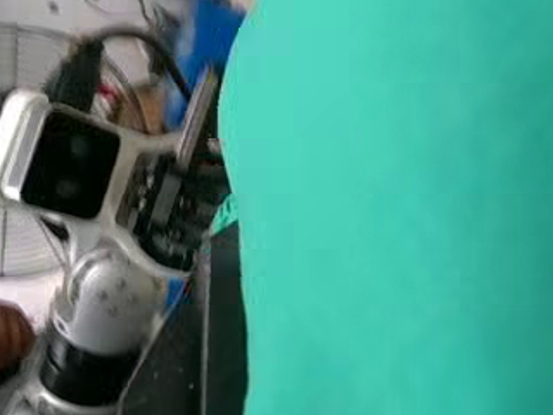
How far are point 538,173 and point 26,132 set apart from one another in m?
0.237

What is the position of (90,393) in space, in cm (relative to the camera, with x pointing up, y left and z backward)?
(-10.3, 10.4, -38.2)

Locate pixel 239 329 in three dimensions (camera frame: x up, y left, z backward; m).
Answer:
(-0.013, 0.004, -0.075)

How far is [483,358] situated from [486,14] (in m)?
0.029

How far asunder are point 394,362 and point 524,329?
1.3cm

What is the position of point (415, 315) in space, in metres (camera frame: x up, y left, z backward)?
(-0.009, -0.012, -0.059)

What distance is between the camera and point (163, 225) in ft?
0.934

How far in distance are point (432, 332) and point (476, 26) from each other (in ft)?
0.086

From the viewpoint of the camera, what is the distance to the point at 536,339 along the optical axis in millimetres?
51

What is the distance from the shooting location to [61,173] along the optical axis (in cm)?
26.8

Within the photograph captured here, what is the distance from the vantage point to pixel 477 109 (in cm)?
5.6

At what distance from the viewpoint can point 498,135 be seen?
5.4 cm

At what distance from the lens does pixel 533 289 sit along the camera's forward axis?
0.052 meters

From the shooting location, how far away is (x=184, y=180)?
28.0 cm

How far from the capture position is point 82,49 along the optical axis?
10.95 inches

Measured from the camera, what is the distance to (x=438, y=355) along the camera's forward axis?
0.056 metres
